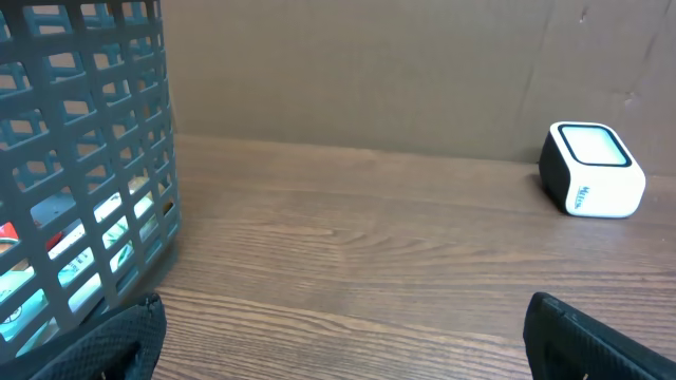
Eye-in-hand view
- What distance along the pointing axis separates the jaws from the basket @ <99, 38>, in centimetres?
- 15.4 centimetres
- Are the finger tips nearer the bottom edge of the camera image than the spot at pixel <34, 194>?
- yes
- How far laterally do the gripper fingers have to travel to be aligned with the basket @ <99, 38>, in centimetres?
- 14.4 centimetres to the left
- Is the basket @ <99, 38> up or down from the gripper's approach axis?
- up
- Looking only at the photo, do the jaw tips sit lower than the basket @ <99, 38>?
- yes
